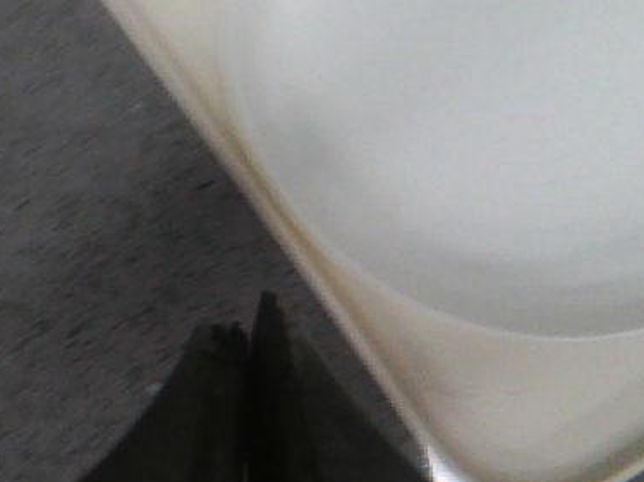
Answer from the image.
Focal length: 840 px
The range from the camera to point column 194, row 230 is 27.9 cm.
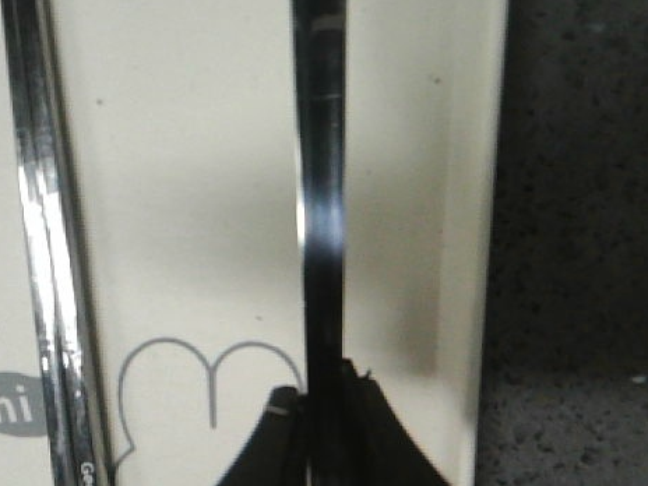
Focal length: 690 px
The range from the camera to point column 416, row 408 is 16.1 cm.
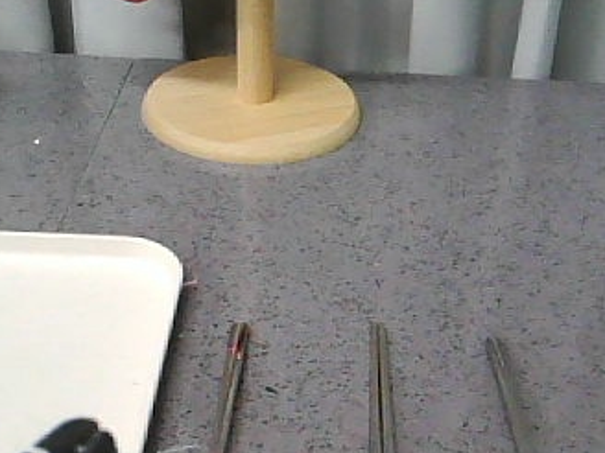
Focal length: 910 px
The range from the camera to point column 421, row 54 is 71.1 cm.
